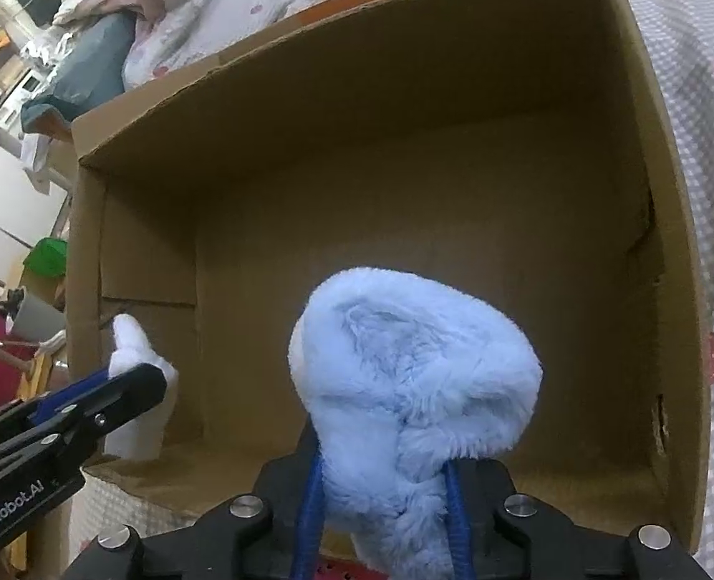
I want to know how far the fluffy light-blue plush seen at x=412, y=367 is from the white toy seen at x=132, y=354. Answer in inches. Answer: approximately 5.7 inches
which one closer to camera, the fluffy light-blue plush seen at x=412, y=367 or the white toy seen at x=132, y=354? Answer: the fluffy light-blue plush
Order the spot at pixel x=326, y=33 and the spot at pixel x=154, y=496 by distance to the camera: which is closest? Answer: the spot at pixel x=326, y=33
